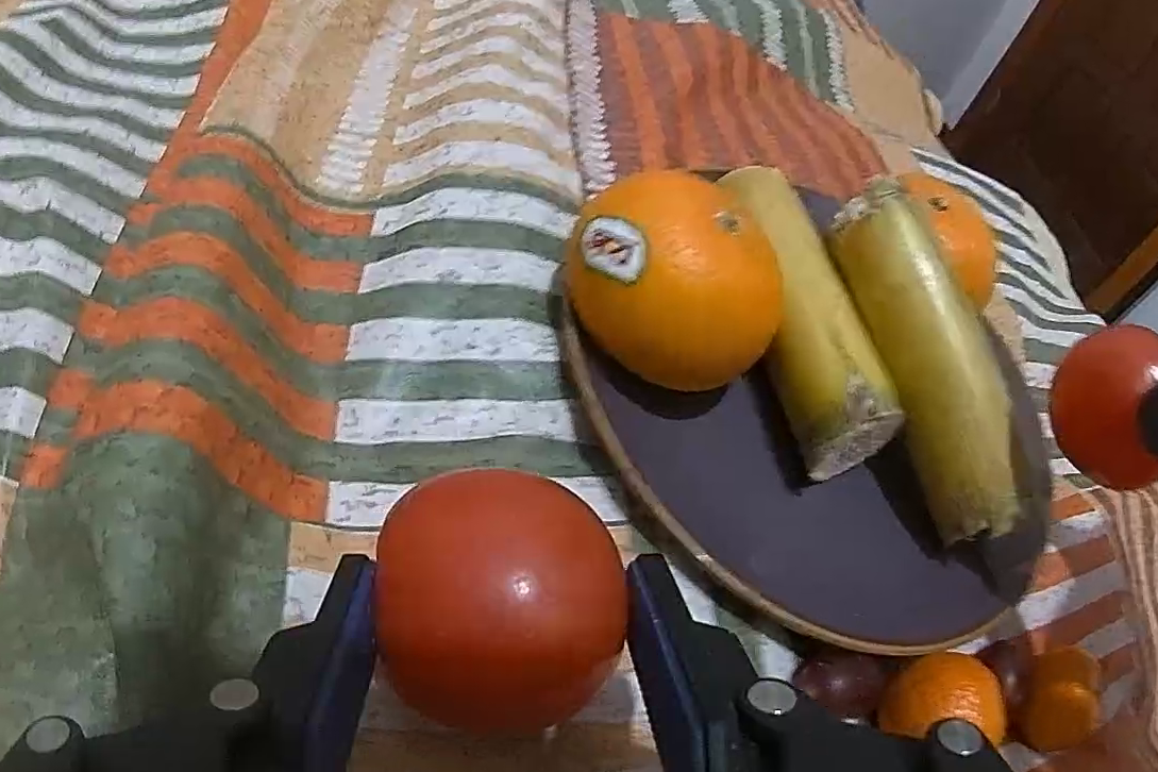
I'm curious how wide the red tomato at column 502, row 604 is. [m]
Somewhere near 0.042 m.
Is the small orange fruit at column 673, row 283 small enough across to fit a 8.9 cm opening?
yes
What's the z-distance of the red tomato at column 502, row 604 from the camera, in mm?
98 mm.
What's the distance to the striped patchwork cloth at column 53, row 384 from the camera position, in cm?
I'd estimate 14.8 cm.
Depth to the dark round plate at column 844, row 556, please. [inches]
Approximately 6.5 in.
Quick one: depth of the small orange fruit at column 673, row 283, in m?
Roughly 0.151 m.
